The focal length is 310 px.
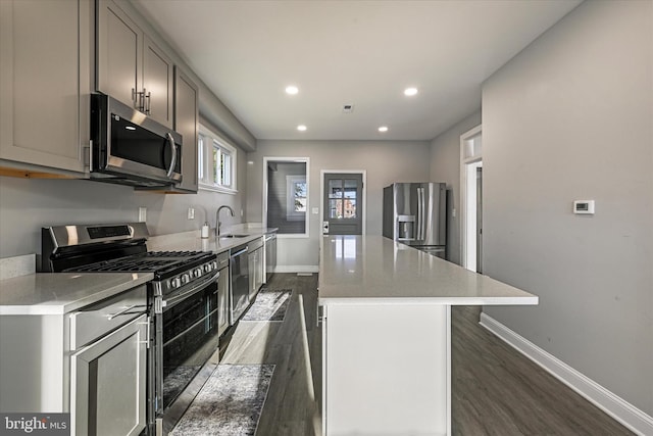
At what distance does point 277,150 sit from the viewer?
5910 millimetres

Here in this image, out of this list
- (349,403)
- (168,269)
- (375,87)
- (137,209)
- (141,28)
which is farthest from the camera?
(375,87)

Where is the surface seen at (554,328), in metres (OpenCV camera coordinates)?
(1.68, 0.81, 2.30)

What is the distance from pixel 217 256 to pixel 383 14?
2141mm

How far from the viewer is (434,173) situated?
18.7ft

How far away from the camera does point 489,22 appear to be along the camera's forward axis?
225 cm

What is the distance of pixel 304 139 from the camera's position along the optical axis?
5832 mm

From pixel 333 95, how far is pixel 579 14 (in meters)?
2.24

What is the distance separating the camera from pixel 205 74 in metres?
3.07

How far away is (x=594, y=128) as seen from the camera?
1988mm

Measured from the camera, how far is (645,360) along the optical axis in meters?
1.67

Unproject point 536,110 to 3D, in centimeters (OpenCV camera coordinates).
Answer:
(168, -86, 250)

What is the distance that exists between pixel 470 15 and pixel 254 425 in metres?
2.95

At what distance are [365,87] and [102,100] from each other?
8.28ft

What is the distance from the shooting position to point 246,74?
307cm

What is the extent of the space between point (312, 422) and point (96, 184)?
6.53 ft

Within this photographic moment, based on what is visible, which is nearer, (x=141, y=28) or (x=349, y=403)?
(x=349, y=403)

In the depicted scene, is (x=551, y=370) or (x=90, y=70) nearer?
(x=90, y=70)

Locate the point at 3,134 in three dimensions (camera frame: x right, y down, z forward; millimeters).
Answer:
(-1186, -307, 1143)

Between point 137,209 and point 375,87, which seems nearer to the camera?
point 137,209

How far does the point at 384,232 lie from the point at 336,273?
4326 millimetres

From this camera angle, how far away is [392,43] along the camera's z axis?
2500mm

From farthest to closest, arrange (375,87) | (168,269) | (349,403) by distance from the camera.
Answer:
(375,87) → (168,269) → (349,403)
